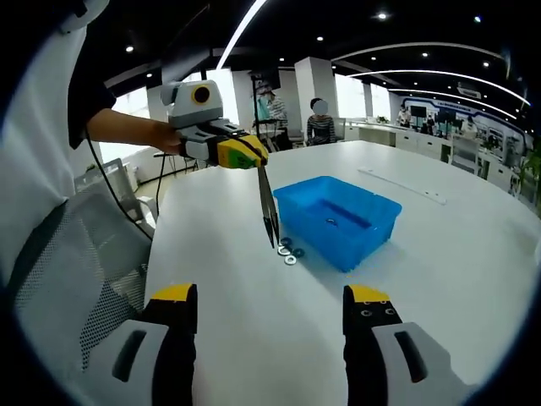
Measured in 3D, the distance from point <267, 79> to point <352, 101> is 422 cm.
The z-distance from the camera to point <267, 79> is 160 cm.
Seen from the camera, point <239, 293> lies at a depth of 18 cm.
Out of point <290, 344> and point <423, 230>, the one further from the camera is point <423, 230>.
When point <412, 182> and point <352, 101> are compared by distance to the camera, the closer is point <412, 182>.
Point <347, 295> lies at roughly 9 cm from the camera.
